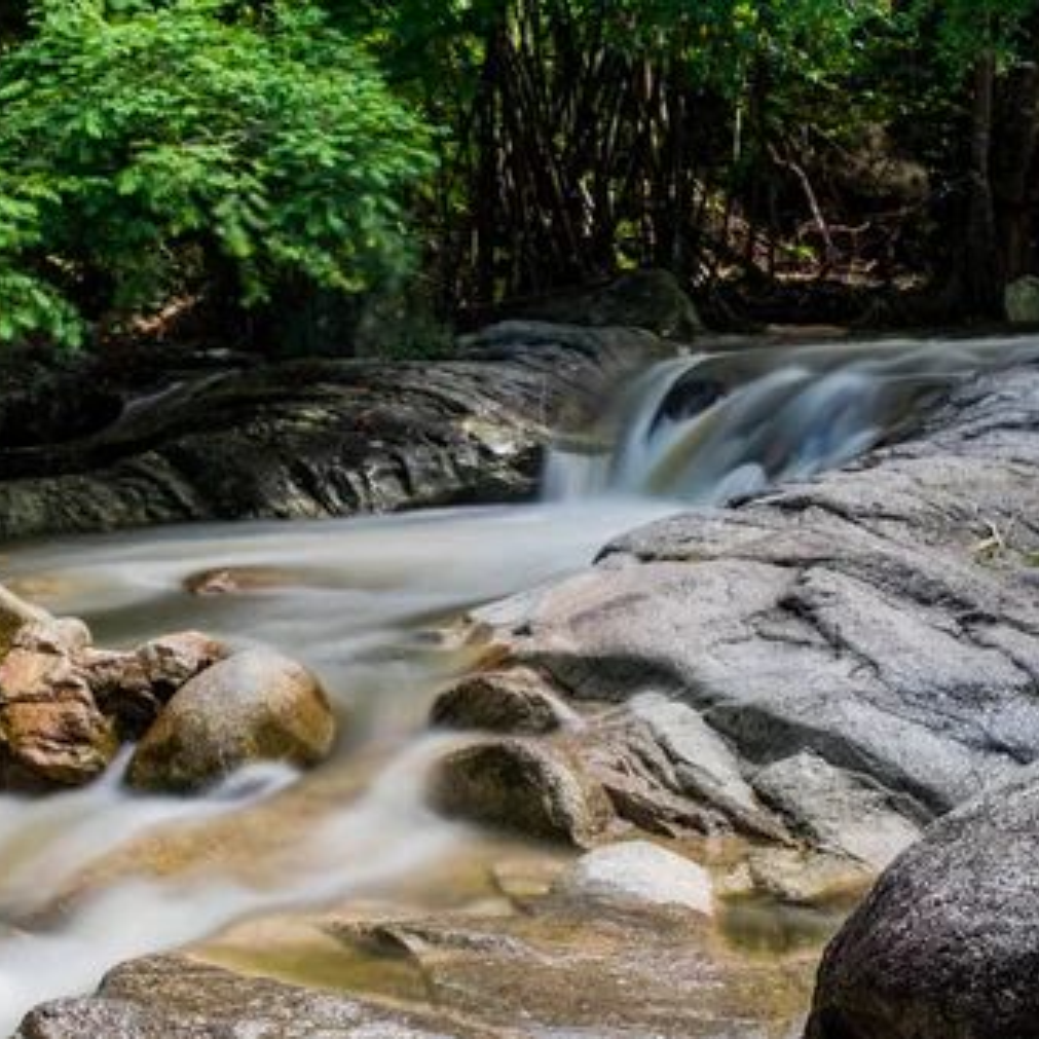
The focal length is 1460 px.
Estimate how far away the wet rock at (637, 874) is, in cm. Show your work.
Endpoints: (558, 878), (715, 896)
Physical size ≈ 38.5 cm
Size in the image = √((715 - 558)² + (896 - 878)²) = 158 px
Distance from the camera = focal length × physical size / size in the image = 1460 × 38.5 / 158 = 355.8 cm
